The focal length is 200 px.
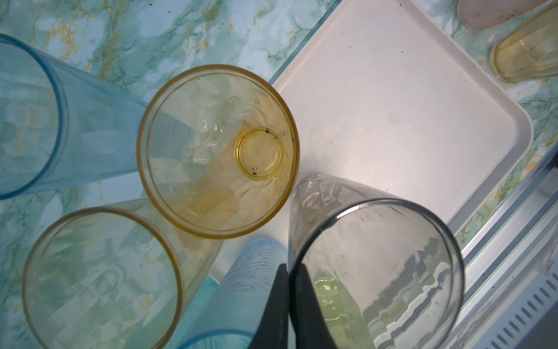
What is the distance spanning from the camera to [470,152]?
0.240 metres

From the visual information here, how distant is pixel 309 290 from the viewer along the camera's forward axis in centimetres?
7.3

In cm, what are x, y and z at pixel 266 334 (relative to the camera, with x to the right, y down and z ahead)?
(-0.6, 4.5, 5.5)

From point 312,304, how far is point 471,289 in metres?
0.306

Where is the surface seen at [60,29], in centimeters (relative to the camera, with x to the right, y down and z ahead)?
(-28.1, -15.4, 23.9)

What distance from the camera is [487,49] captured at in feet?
0.776

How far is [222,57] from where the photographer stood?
0.240m

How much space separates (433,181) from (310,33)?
22.9cm

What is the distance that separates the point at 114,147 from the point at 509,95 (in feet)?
1.335

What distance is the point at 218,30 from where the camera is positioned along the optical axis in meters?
0.239

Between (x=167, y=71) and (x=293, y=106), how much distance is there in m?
0.162

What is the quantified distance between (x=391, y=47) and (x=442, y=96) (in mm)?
83

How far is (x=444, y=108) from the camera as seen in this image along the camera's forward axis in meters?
0.239

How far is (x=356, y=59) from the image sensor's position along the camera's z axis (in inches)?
9.30

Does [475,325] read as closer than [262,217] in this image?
No

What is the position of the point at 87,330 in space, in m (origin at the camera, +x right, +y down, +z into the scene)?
(-0.113, 0.088, 0.110)

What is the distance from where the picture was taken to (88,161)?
4.99 inches

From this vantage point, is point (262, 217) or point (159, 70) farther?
point (159, 70)

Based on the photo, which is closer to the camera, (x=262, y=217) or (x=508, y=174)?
(x=262, y=217)

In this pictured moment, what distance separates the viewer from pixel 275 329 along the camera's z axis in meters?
0.056

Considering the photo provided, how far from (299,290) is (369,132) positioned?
0.210 metres
